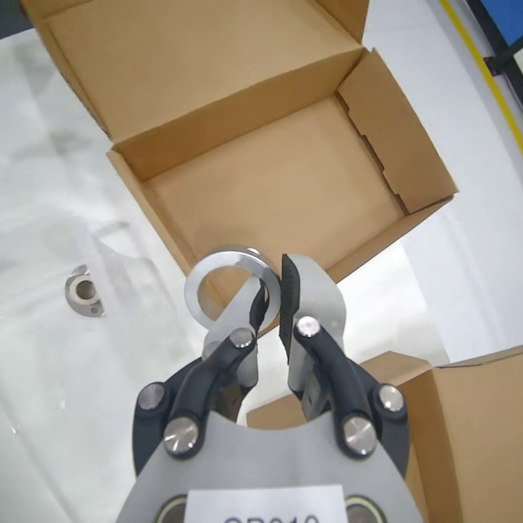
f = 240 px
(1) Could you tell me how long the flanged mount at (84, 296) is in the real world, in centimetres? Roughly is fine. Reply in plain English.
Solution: Judging from the image, the flanged mount at (84, 296) is about 5 cm long.
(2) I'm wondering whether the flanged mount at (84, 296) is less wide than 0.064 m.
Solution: Yes
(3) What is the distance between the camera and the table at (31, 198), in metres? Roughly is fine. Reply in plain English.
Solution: From the viewpoint of this photo, the table at (31, 198) is 0.24 m away.
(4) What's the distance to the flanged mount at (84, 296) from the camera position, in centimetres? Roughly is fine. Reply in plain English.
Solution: In camera coordinates, the flanged mount at (84, 296) has a depth of 25 cm.
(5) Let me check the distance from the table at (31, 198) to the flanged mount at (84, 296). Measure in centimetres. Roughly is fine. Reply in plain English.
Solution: The direct distance between the table at (31, 198) and the flanged mount at (84, 296) works out to 12 cm.
